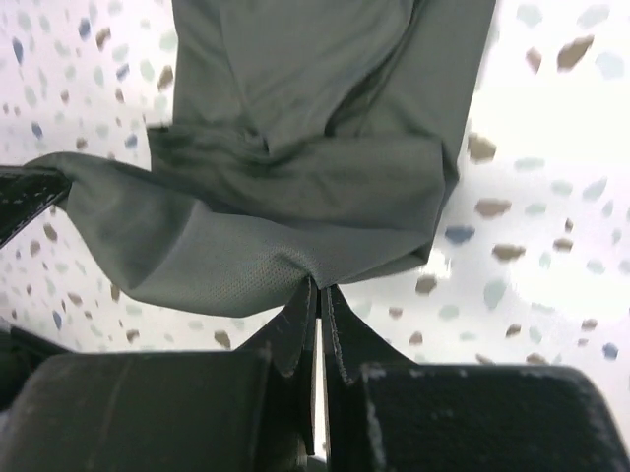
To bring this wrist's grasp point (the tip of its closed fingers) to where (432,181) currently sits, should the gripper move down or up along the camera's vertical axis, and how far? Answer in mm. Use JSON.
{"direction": "up", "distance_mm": 56}

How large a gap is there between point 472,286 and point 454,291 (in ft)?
0.04

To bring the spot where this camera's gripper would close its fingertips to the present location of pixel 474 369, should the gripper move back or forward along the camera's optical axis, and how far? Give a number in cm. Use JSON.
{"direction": "back", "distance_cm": 11.6}

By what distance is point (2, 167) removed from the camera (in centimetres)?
20.8

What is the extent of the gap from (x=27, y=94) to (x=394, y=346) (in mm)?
413

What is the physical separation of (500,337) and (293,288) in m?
0.18

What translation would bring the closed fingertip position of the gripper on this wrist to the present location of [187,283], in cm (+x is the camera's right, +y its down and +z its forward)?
(-6.1, 0.1, 2.8)

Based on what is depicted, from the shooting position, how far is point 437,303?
271 millimetres

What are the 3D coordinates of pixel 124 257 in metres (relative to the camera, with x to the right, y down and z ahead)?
(-0.101, 0.008, 0.196)

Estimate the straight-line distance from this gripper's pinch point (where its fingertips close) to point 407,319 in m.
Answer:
0.15

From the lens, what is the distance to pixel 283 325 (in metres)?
0.10

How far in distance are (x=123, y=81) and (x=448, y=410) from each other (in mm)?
378

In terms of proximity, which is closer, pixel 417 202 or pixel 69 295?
pixel 417 202

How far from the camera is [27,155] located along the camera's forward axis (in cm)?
38.7

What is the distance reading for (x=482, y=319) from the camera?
0.26m

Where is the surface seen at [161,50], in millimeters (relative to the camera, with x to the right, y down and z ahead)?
(-129, -154, 308)

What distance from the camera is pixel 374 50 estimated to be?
0.791ft

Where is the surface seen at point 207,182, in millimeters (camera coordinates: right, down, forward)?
(-91, -47, 303)

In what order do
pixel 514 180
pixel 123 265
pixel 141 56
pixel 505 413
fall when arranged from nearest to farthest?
pixel 505 413
pixel 123 265
pixel 514 180
pixel 141 56

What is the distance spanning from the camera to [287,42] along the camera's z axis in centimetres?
26.3

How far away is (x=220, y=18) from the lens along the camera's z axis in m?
0.28

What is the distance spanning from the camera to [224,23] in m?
0.27

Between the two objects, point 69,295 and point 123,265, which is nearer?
point 123,265

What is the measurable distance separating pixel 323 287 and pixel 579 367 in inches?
8.27

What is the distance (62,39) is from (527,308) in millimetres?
438

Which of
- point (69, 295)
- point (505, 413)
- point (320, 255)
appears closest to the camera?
point (505, 413)

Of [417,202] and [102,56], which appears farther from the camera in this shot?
[102,56]
